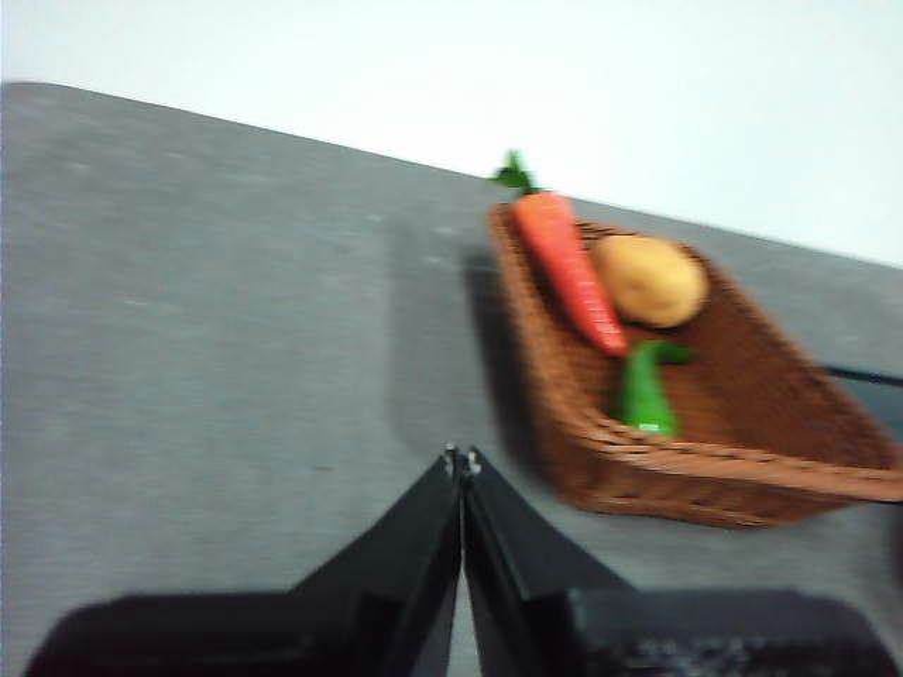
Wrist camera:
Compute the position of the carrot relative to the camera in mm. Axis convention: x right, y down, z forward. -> (59, -90, 463)
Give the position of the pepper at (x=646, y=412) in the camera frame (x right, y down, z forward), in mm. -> (97, 39, 337)
